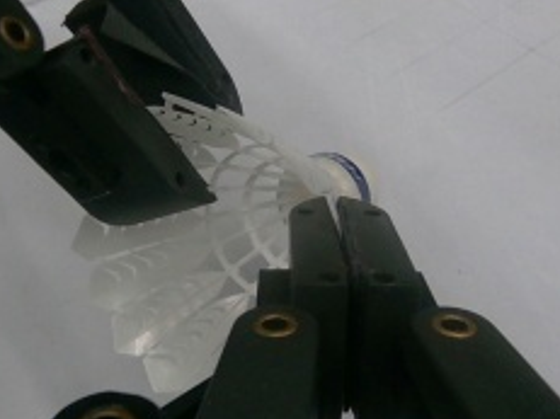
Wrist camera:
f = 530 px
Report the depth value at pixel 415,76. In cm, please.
25.2cm
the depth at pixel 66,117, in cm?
8.8cm
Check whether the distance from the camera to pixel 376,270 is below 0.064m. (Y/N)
N
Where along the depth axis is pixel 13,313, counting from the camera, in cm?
17.8cm
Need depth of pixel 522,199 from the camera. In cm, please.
20.8cm
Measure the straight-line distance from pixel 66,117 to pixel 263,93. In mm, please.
163mm
